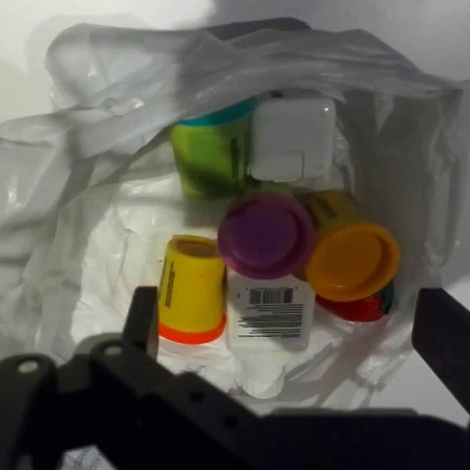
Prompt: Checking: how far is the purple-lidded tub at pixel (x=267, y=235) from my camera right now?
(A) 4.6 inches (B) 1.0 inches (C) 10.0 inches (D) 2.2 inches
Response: (C)

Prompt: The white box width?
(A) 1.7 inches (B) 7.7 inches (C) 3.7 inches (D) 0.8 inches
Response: (A)

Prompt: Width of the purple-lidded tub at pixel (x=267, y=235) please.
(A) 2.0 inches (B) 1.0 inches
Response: (A)

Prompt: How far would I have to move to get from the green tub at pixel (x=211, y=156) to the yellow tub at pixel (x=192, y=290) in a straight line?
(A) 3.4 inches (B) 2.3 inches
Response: (A)

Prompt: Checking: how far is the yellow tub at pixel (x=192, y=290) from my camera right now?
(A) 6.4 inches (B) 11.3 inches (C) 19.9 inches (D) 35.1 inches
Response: (B)

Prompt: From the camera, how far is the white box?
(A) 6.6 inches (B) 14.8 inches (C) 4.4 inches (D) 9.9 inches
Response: (D)

